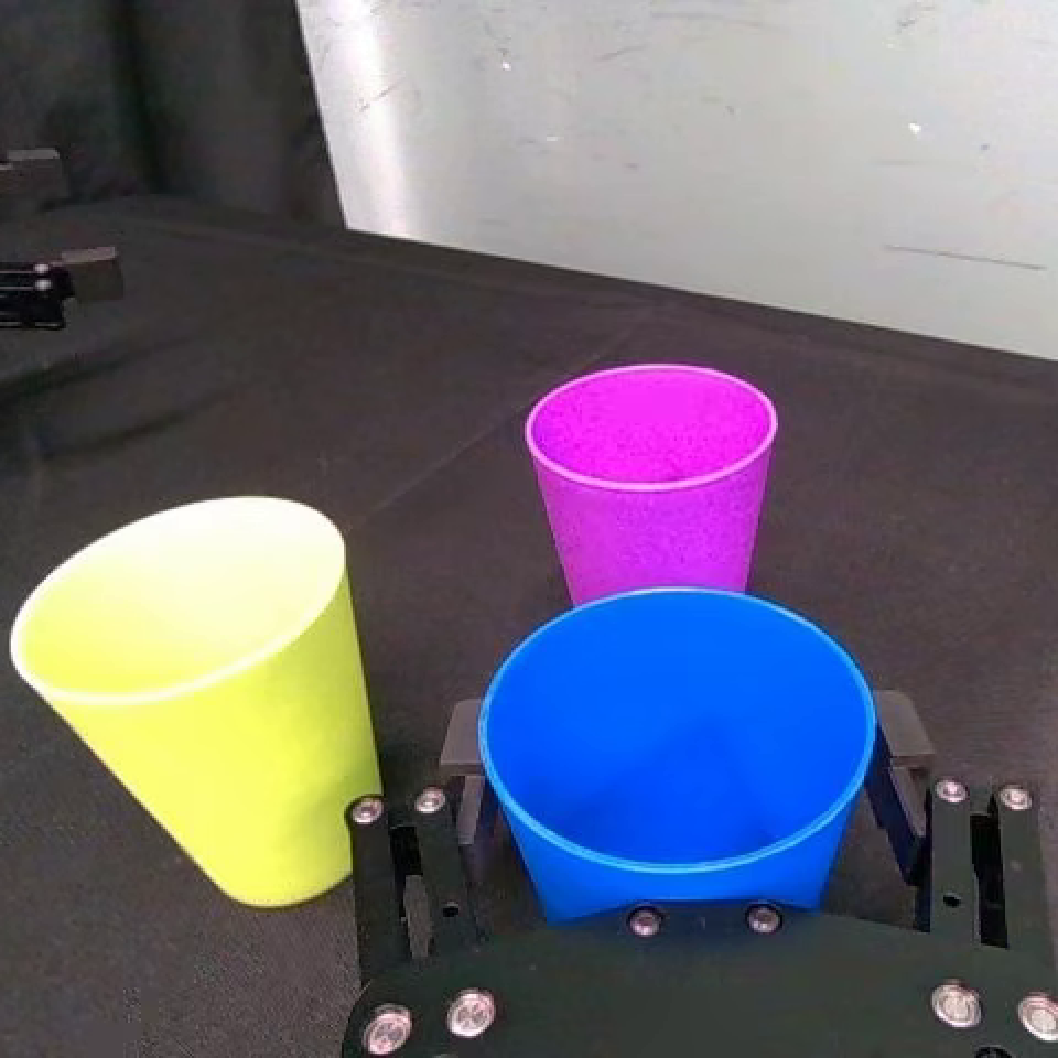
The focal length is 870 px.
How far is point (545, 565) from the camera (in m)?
0.309
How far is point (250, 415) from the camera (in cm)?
41.3
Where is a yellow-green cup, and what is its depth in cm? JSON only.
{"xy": [192, 640], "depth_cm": 20.4}
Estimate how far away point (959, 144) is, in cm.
62.1
